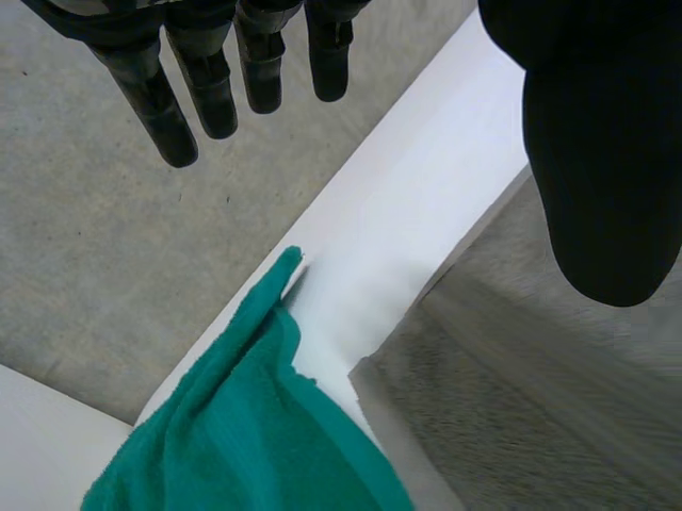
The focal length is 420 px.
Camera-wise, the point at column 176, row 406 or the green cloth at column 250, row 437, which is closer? the green cloth at column 250, row 437
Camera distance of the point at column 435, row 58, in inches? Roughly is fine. 26 in
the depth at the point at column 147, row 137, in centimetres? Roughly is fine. 56 cm
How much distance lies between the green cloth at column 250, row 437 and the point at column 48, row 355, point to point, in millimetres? 453 mm
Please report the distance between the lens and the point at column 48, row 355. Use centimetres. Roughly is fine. 58 cm
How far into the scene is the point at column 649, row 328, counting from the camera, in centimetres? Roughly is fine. 18 cm
